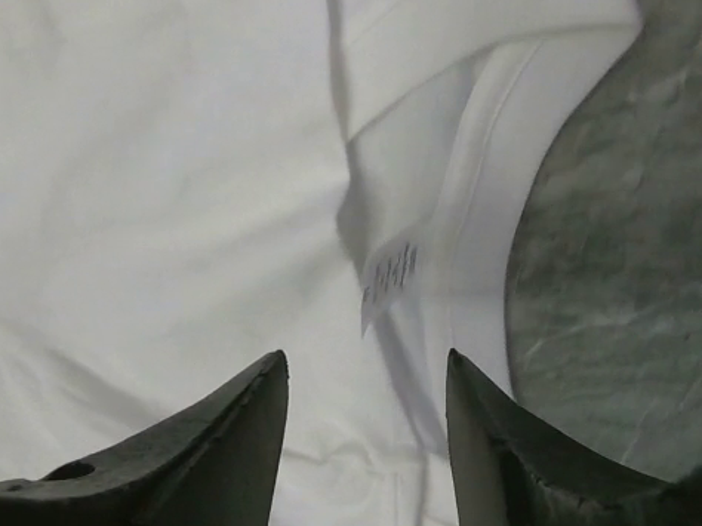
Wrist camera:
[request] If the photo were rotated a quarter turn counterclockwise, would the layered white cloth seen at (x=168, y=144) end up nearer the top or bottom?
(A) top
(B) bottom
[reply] B
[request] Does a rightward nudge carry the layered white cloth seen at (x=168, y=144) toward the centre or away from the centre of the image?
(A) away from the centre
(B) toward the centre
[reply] B
